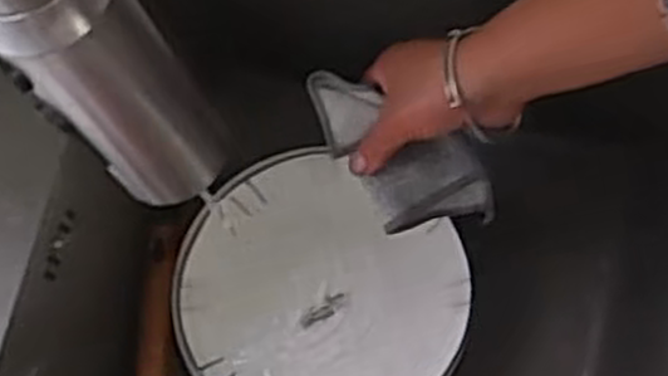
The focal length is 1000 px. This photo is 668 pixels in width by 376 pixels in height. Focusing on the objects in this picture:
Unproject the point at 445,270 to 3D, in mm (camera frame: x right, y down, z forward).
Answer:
(79, 59, 709)

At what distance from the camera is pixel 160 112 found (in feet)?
0.937

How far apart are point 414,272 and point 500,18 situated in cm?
24.4

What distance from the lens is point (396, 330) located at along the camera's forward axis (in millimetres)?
706

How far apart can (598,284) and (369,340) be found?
0.182m

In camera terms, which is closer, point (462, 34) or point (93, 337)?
point (462, 34)

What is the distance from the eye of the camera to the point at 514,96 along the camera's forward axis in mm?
544

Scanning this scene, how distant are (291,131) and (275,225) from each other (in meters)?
0.184

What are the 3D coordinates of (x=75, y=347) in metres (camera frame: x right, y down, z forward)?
(-0.184, 0.115, 0.738)

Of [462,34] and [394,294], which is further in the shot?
[394,294]

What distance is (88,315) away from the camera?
2.446 feet

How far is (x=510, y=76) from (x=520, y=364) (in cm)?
29.1

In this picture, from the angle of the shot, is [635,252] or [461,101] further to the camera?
[635,252]

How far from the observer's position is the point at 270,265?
0.735 meters

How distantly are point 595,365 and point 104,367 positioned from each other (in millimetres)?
362

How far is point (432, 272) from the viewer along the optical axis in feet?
2.337

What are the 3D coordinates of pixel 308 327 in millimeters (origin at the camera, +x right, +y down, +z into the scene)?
(-18, 100, 718)

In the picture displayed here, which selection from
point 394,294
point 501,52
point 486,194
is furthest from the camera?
point 394,294

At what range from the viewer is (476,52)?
0.534m

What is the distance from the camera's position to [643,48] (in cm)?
50.0

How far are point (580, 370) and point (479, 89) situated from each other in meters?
0.294

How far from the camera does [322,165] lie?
75.5 centimetres

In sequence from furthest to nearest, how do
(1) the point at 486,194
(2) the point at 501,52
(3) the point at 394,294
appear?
(3) the point at 394,294
(1) the point at 486,194
(2) the point at 501,52
